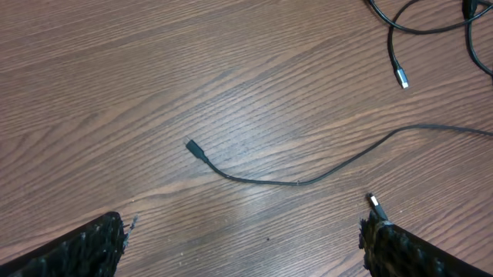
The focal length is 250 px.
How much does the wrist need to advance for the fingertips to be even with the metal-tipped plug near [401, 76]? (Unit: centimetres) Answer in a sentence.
For the fingertips to be even with the metal-tipped plug near [401, 76], the arm must advance 29.5 centimetres.
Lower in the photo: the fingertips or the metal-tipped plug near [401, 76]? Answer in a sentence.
In the photo, the fingertips appear lower than the metal-tipped plug near [401, 76].
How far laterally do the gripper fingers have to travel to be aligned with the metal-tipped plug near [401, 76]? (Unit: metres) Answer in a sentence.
The lateral shift required before the jaws line up with the metal-tipped plug near [401, 76] is 0.225 metres to the right.
